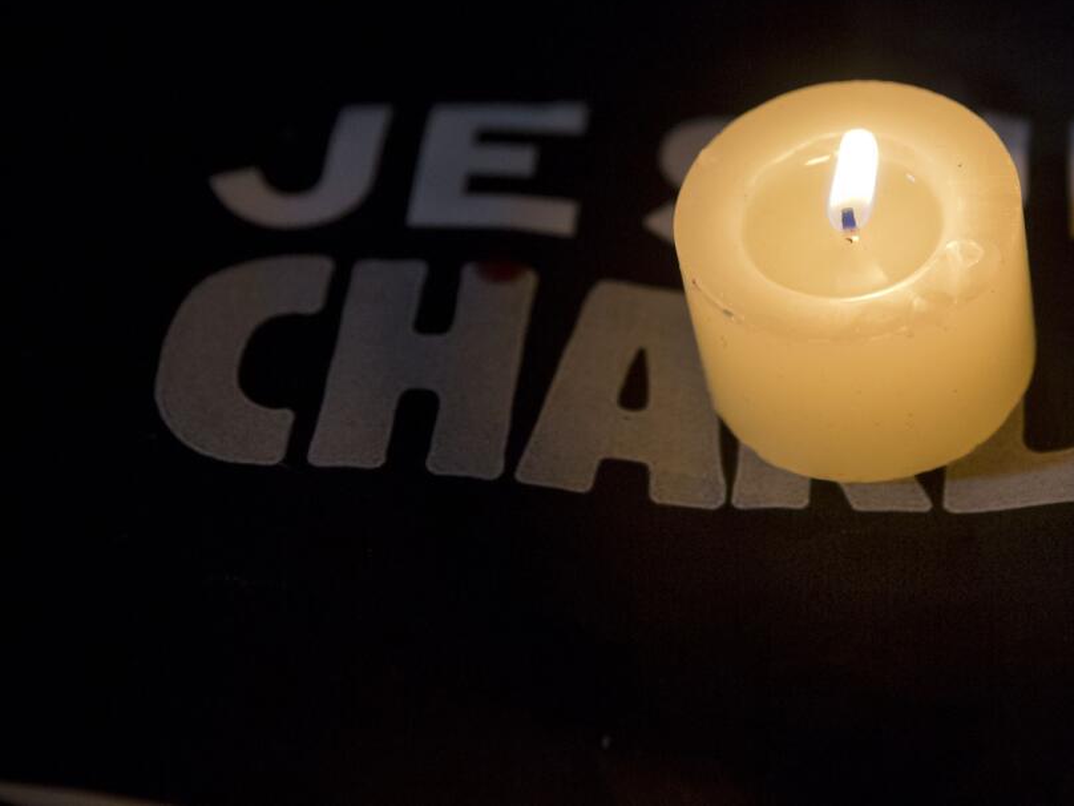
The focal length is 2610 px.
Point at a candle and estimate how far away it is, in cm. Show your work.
Position in the image: (856, 278)
Endpoints: (822, 87), (895, 476)
Size in the image = √((895 − 822)² + (476 − 87)²) = 396 px
Physical size ≈ 6.9 cm
Depth = focal length × physical size / size in the image = 2610 × 6.9 / 396 = 45.5 cm
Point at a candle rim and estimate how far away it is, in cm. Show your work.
Position in the image: (895, 301)
Endpoints: (675, 237), (1016, 192)
Size in the image = √((1016 − 675)² + (237 − 192)²) = 344 px
Physical size ≈ 5.9 cm
Depth = focal length × physical size / size in the image = 2610 × 5.9 / 344 = 44.8 cm
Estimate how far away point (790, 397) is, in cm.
44.9
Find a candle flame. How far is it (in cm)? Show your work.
Position in the image: (854, 181)
Endpoints: (846, 233), (861, 129)
Size in the image = √((861 − 846)² + (233 − 129)²) = 105 px
Physical size ≈ 1.8 cm
Depth = focal length × physical size / size in the image = 2610 × 1.8 / 105 = 44.7 cm
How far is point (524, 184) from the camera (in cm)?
52.1
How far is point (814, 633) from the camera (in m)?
0.457
